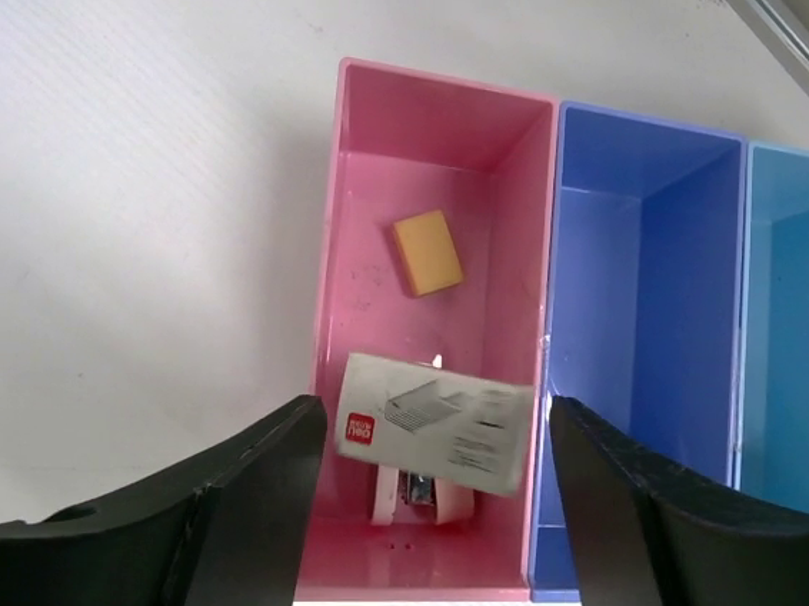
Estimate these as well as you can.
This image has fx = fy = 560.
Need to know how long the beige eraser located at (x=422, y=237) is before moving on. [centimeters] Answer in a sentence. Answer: In the real world, the longest dimension of the beige eraser located at (x=422, y=237) is about 3.2 cm.
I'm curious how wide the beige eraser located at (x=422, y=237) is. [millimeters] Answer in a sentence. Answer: The width across the beige eraser located at (x=422, y=237) works out to 21 mm.
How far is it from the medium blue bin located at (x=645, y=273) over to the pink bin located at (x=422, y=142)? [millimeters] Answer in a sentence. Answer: The straight-line distance between the medium blue bin located at (x=645, y=273) and the pink bin located at (x=422, y=142) is 118 mm.
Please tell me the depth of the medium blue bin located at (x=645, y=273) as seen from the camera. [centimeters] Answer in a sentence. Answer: The distance from the camera to the medium blue bin located at (x=645, y=273) is 26.1 cm.
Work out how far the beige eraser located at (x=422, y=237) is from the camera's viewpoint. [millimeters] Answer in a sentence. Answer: From where the picture was taken, the beige eraser located at (x=422, y=237) is about 234 mm away.
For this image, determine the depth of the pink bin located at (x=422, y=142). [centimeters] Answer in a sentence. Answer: In this image, the depth of the pink bin located at (x=422, y=142) is roughly 22.8 cm.
